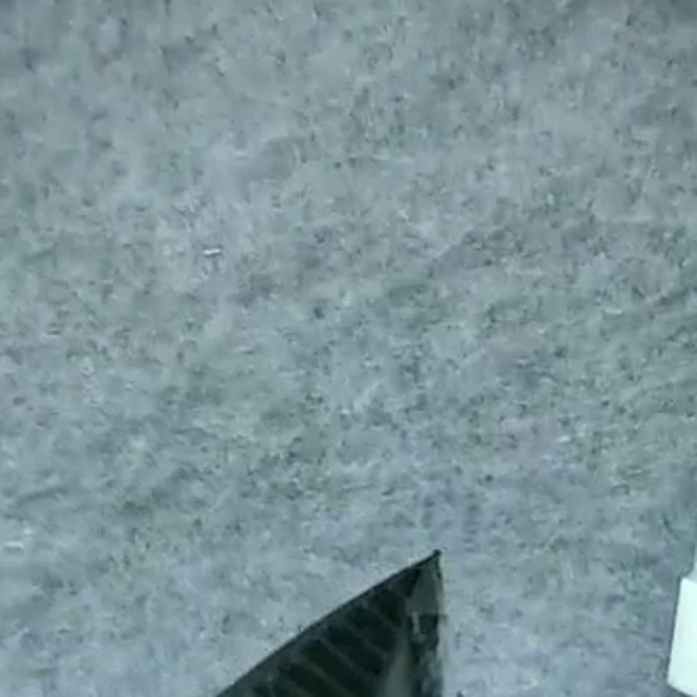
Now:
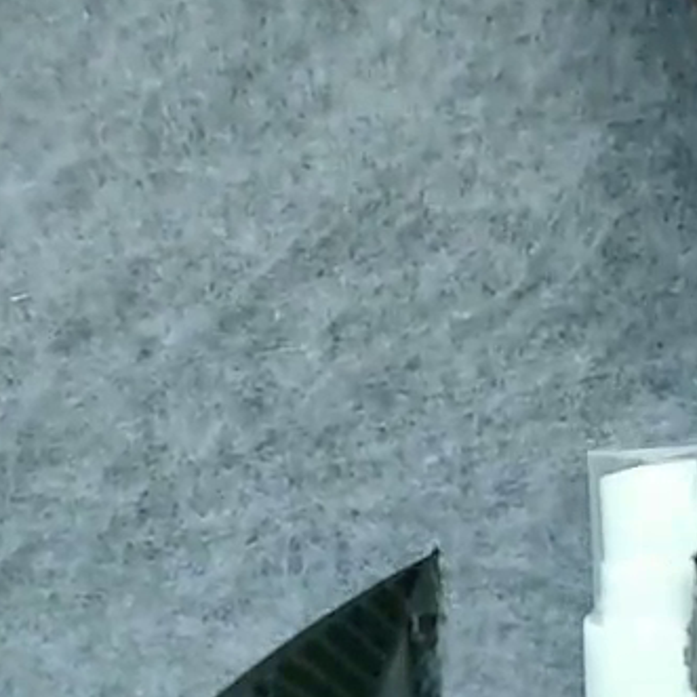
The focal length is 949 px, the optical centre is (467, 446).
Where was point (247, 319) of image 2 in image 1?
[415, 293]
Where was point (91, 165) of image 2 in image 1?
[297, 143]
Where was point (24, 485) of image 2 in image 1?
[185, 419]
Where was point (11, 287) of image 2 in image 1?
[205, 241]
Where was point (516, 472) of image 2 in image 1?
[640, 459]
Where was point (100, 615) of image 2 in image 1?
[237, 546]
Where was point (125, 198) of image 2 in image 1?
[323, 176]
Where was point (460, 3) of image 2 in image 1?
[647, 46]
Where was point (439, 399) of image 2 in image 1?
[580, 385]
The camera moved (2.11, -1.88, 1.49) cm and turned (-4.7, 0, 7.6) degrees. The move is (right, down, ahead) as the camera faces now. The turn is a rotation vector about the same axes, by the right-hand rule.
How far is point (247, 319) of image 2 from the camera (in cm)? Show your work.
Match in image 1: (415, 293)
Lens distortion: small
Without the rotation = (415, 293) rotated by (4.7, 0, -7.6) degrees = (389, 221)
Shift in x = 389 - 247 = 142 px
Pixels from centre = 389 - 467 = -78 px
Depth = (focal length × move right - pixels from centre × move ahead) / shift = (949 × 2.11 - (-78) × 1.49) / 142 = (2002.39 - (-116.22)) / 142 = 2118.61 / 142 = 14.9 cm
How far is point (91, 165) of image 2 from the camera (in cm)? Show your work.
Match in image 1: (297, 143)
Lens distortion: small
Without the rotation = (297, 143) rotated by (4.7, 0, -7.6) degrees = (247, 81)
Shift in x = 247 - 91 = 156 px
Pixels from centre = 247 - 467 = -220 px
Depth = (focal length × move right - pixels from centre × move ahead) / shift = (949 × 2.11 - (-220) × 1.49) / 156 = (2002.39 - (-327.8)) / 156 = 2330.19 / 156 = 14.9 cm
